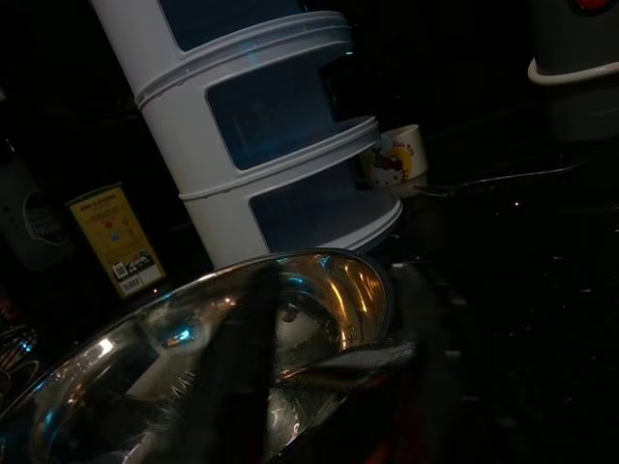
I need to know which of pixel (575, 159) and pixel (186, 45) is farther from the camera.
I'd go with pixel (575, 159).
In the actual world, pixel (575, 159) is how far from pixel (175, 21)?
Best guess: 423 millimeters.
Quick one: depth of pixel (596, 26)?
Its depth is about 416 millimeters.
How much is the distance from pixel (581, 77) to pixel (186, 45)?
I'd say 416 millimeters.
Is pixel (175, 21) or is pixel (581, 77) the farther one from the camera?
It's pixel (581, 77).
What depth would a depth sensor at the camera report for pixel (165, 77)?
Close to 349 millimeters.
